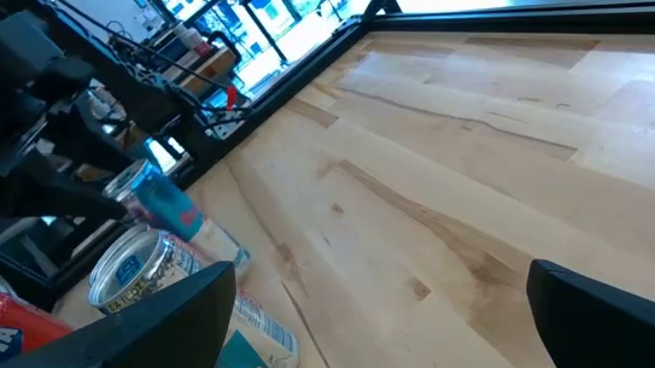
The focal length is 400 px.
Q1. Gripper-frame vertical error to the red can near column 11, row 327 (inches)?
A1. Down: 6.8in

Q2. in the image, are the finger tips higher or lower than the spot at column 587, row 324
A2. Higher

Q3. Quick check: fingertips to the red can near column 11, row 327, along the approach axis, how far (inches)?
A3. ~8.5in

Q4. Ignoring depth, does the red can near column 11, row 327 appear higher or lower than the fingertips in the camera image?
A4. Lower

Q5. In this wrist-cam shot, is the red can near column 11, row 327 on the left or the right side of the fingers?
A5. Left

